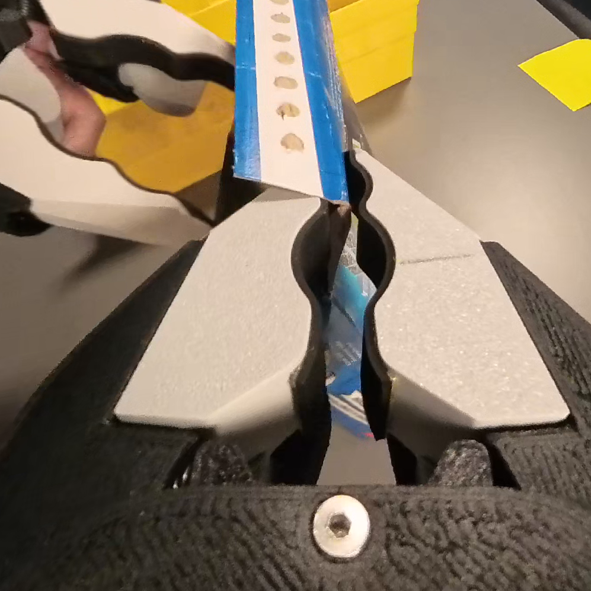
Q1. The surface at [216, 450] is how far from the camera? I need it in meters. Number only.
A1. 0.068

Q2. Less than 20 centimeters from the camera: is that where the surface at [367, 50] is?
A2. no

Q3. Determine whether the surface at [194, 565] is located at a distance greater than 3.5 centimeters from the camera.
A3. yes

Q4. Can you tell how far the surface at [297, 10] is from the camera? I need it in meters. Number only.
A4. 0.146

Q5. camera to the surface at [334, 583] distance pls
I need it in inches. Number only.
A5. 2.1

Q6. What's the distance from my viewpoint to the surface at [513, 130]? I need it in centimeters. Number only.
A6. 35.5

